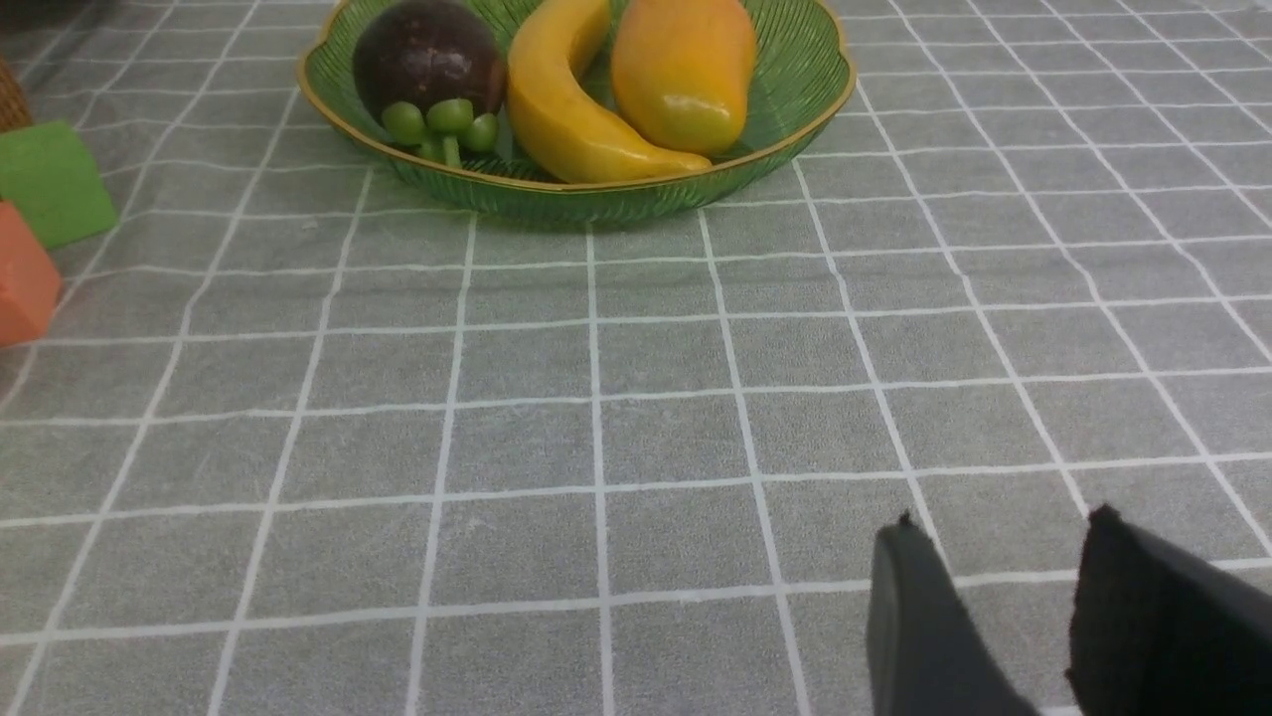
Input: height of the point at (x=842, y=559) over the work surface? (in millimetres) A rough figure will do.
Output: Approximately 0 millimeters.
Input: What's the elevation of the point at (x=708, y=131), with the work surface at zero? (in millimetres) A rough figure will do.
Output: Approximately 31 millimeters.
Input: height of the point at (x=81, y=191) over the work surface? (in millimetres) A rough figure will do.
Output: Approximately 18 millimeters.
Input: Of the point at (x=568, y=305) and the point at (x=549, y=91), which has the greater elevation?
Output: The point at (x=549, y=91).
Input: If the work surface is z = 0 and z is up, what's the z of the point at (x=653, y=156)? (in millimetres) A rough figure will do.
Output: Approximately 26 millimeters.
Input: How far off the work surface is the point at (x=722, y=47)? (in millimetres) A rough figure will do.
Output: Approximately 49 millimeters.
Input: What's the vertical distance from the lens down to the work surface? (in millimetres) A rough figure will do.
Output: Approximately 209 millimeters.
